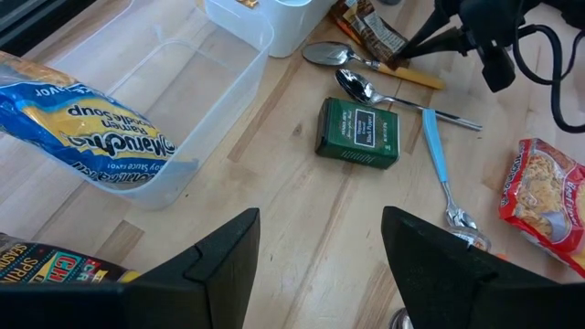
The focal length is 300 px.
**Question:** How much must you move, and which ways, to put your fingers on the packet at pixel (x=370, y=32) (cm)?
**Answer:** The packet at pixel (x=370, y=32) is 8.7cm to the right, 9.0cm up and 32.5cm forward.

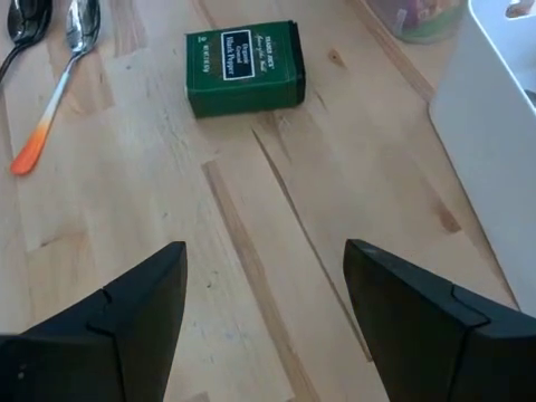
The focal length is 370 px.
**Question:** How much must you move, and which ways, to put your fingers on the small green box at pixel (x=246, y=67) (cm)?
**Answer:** The small green box at pixel (x=246, y=67) is 0.6cm to the left, 5.3cm up and 16.7cm forward.

